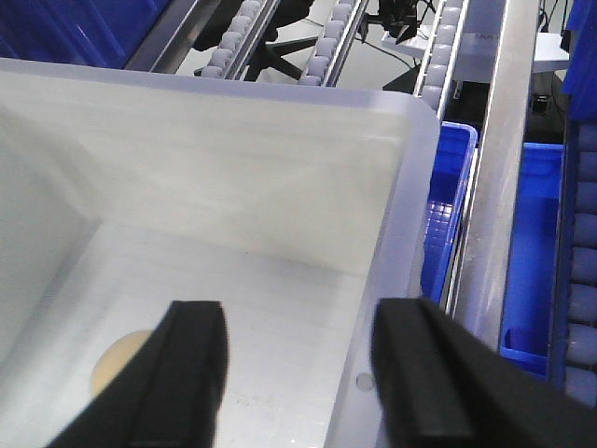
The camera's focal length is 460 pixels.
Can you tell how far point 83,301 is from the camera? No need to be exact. That's 457 mm.
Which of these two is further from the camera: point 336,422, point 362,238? Point 362,238 lies farther out.
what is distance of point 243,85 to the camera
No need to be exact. Roughly 291 mm from the viewpoint.
